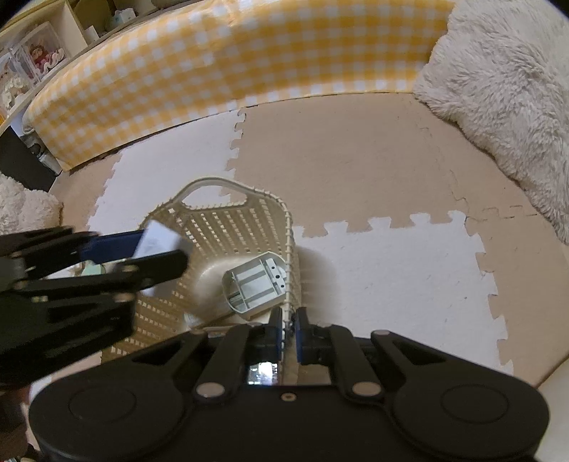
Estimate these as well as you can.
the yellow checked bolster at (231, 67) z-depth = 0.374 metres
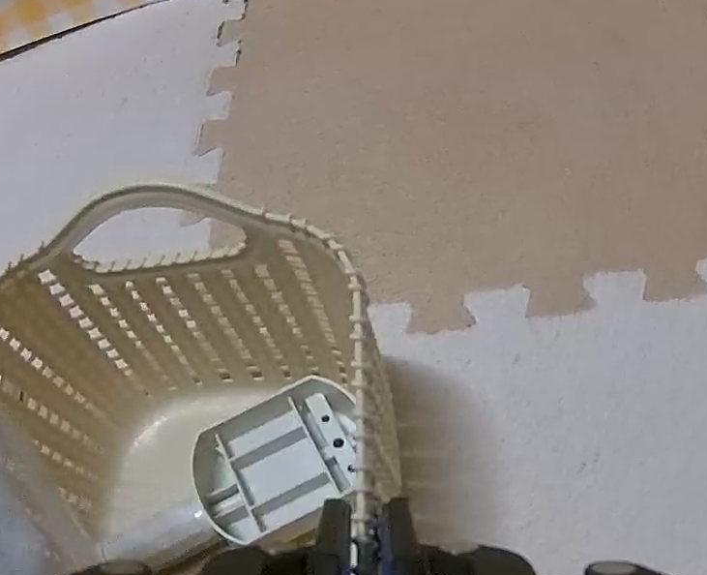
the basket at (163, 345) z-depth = 0.255 metres
